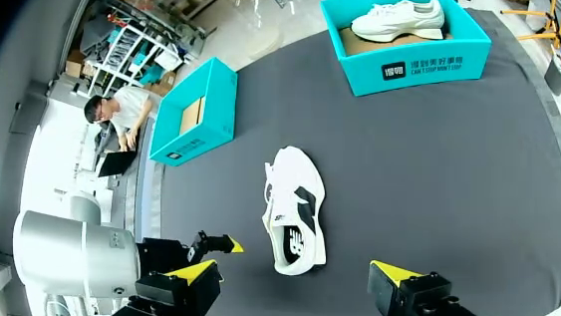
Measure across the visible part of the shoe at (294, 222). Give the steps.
Actual size ≈ 28.6 cm
Edge pixels: (293, 146), (295, 275)
Size in the image = √((295 − 293)² + (275 − 146)²) = 129 px
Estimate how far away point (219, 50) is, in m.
2.34
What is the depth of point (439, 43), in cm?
26.5
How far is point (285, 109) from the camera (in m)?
0.57
